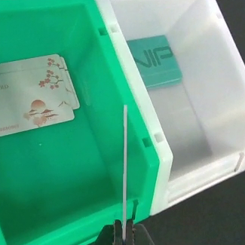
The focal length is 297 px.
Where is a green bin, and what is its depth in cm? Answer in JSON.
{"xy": [68, 176], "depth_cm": 25.8}
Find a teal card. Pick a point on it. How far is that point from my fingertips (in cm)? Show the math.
Where the fingertips would meet: pixel (124, 239), depth ≈ 9.6 cm
Teal card: pixel (155, 59), depth ≈ 32.2 cm
Ahead = object depth - fingertip depth = 32.2 - 9.6 = 22.6 cm
Right of the fingertips ≈ 3.6 cm
Down from the fingertips ≈ -11.8 cm
Straight-line distance = √(ahead² + right² + down²) = √(22.6² + 3.6² + (-11.8)²) = 25.7 cm
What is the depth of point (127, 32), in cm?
29.4
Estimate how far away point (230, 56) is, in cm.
27.0
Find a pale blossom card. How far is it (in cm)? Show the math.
Position in the image: (20, 97)
Edge pixels: (10, 72), (23, 130)
Size in the image = √((23 - 10)² + (130 - 72)²) = 59 px
Real size ≈ 5.4 cm
Depth = focal length · real size / size in the image = 297 · 5.4 / 59 = 27.2 cm
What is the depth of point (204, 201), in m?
0.307
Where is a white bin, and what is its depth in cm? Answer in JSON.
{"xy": [212, 127], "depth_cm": 31.2}
